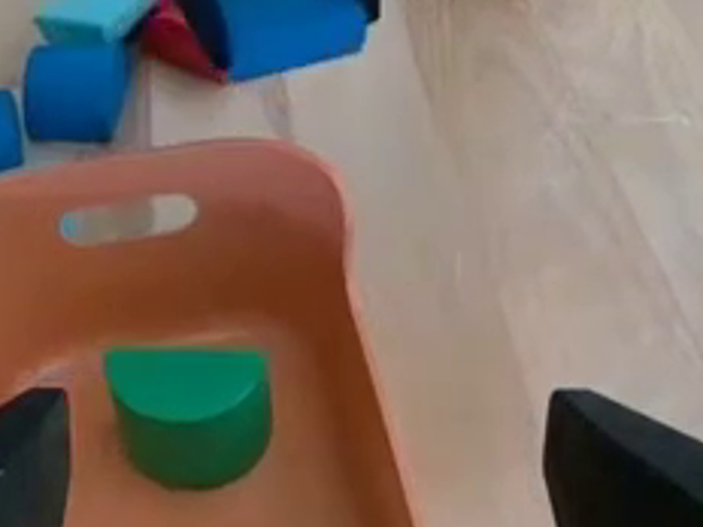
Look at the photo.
For which would a laser rangefinder at the camera measure a shorter light flight time: the green half-round block at <192, 389> or the red block at <165, 49>?

the green half-round block

Hooking the red block at <165, 49> and towing it leftward across the picture would take it which way, toward the centre or away from the centre?

away from the centre

If the light blue block at <98, 7> and the green half-round block at <192, 389> were towed in a line straight toward the camera, would the green half-round block at <192, 389> be in front?

yes

